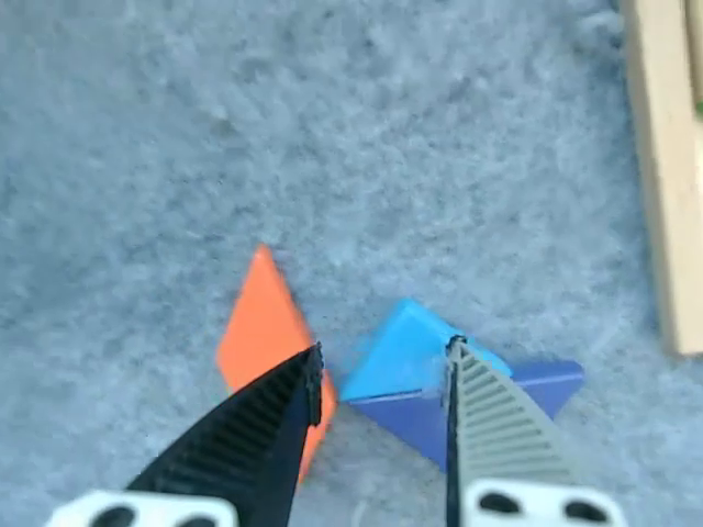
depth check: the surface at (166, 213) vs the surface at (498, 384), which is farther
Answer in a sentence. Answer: Between the surface at (166, 213) and the surface at (498, 384), the greater distance from the camera belongs to the surface at (166, 213).
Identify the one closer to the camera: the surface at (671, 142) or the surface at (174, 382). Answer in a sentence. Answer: Between the surface at (671, 142) and the surface at (174, 382), the one that comes first in depth is the surface at (671, 142).
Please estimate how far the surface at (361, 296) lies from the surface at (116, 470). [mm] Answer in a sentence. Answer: The distance of the surface at (361, 296) from the surface at (116, 470) is about 102 mm.
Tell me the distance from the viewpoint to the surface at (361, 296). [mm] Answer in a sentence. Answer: Relative to the camera, the surface at (361, 296) sits at a depth of 137 mm.
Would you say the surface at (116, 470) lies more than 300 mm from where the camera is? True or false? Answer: False
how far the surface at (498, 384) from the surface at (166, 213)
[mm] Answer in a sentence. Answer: A string stretched from the surface at (498, 384) to the surface at (166, 213) would measure 93 mm.
